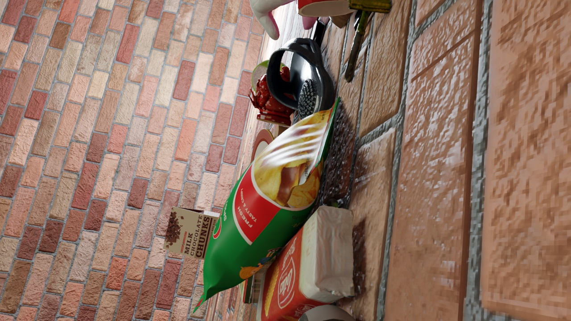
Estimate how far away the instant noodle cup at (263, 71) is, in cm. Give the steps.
Edges: (252, 89), (282, 62)
Actual size ≈ 10.1 cm
Size in pixels = √((282 - 252)² + (89 - 62)²) = 40 px
Focal length ≈ 410 px
Depth = focal length · actual size / size in pixels = 410 · 10.1 / 40 = 103.5 cm
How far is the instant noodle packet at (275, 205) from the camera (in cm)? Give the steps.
Edges: (332, 124), (193, 311)
Actual size ≈ 28.4 cm
Size in pixels = √((332 - 193)² + (311 - 124)²) = 233 px
Depth = focal length · actual size / size in pixels = 410 · 28.4 / 233 = 50.0 cm
